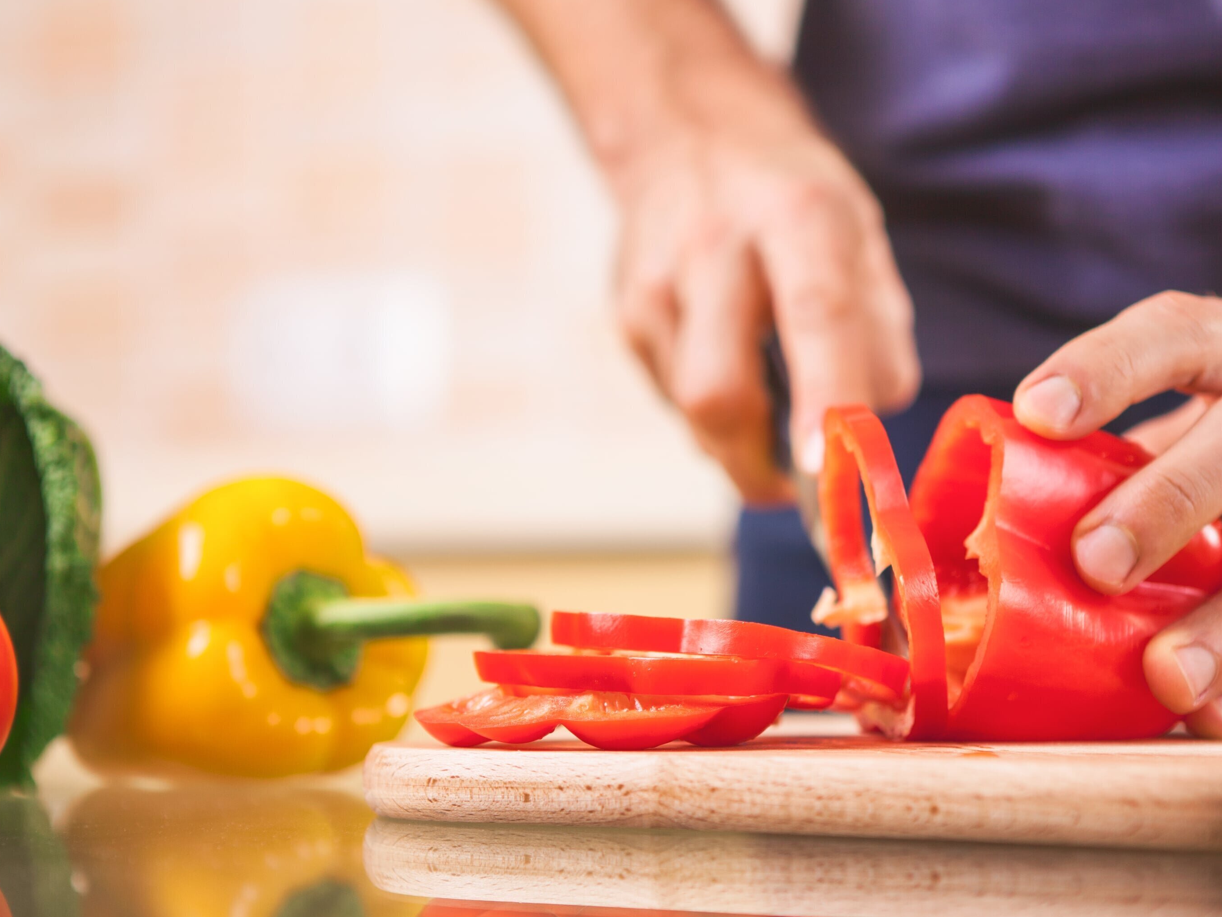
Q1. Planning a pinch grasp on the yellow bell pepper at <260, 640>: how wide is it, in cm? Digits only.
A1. 8.6

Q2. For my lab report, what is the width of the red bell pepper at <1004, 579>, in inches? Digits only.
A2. 3.5

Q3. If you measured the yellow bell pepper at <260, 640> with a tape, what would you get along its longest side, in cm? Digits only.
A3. 12.9

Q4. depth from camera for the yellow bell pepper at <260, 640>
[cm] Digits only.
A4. 62.6

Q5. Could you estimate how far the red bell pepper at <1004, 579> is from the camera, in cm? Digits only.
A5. 49.9

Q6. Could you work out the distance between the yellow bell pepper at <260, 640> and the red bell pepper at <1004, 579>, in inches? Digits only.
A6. 9.2

